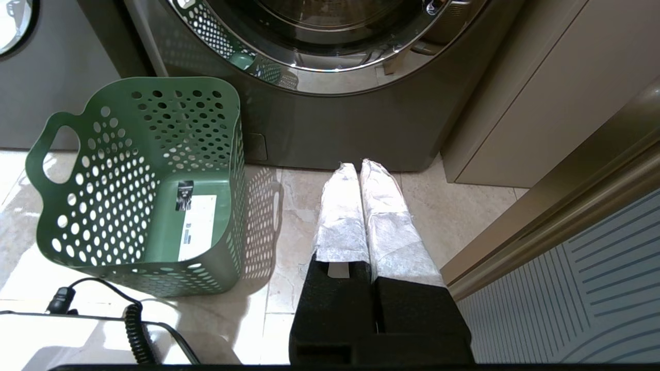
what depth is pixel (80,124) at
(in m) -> About 0.571 metres.
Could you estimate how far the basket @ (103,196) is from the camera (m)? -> About 0.617 metres.
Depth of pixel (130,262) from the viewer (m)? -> About 0.688 metres.
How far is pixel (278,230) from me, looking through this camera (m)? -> About 0.831 metres.
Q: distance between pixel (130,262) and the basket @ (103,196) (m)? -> About 0.155 metres.
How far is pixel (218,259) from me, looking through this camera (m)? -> About 0.548 metres.
